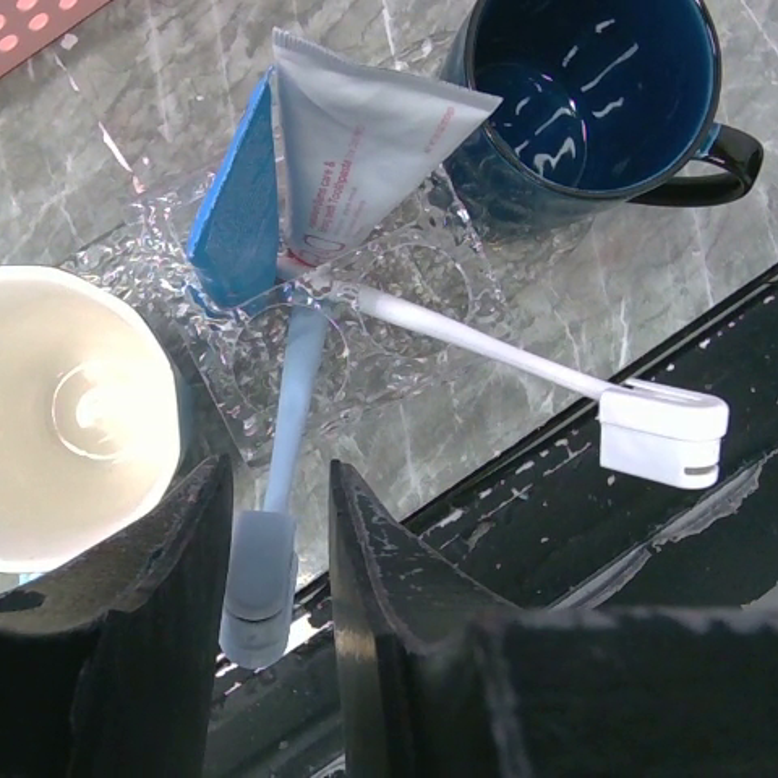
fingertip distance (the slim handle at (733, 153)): 206 mm
